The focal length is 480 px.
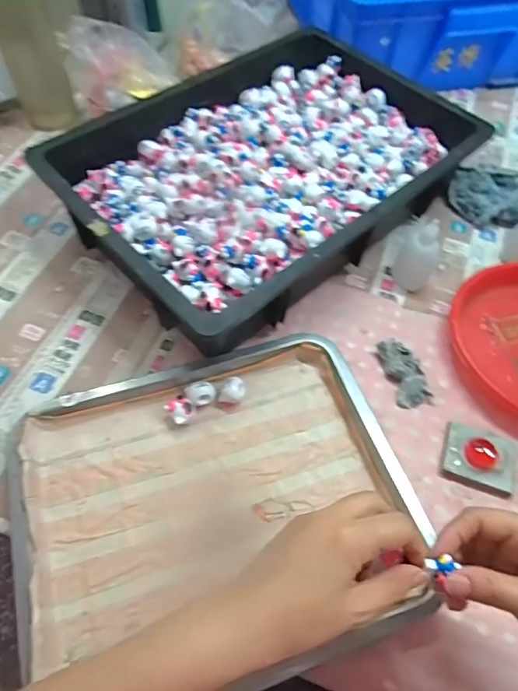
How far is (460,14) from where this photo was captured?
2.086ft

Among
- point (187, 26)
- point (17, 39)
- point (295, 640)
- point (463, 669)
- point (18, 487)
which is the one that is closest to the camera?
point (295, 640)

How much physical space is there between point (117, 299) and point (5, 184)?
218 mm

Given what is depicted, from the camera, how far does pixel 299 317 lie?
1.663 ft

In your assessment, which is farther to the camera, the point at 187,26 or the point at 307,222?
the point at 187,26

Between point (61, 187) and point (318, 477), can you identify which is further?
point (61, 187)

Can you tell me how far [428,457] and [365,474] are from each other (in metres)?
0.064

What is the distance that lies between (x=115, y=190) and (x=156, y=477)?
1.045 ft

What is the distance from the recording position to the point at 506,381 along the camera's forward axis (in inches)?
18.45

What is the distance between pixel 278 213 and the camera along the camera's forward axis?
1.636 feet

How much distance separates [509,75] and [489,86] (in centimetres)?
3.1

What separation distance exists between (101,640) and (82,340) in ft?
0.889

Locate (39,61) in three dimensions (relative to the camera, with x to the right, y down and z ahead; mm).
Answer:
(-263, -340, 573)

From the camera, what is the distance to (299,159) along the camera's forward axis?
0.555 m

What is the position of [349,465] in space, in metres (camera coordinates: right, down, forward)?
(0.081, 0.107, 0.425)

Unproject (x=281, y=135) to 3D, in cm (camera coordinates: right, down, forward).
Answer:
(2.7, -25.1, 57.0)

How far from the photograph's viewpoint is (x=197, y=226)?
0.482 meters

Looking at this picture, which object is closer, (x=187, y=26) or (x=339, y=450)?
(x=339, y=450)

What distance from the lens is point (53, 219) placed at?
57.8 centimetres

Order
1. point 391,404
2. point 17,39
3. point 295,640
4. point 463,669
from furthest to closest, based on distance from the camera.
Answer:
point 17,39 → point 391,404 → point 463,669 → point 295,640

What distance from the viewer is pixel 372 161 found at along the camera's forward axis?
0.562 meters

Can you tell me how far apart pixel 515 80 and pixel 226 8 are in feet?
1.485

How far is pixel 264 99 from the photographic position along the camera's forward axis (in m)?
0.619
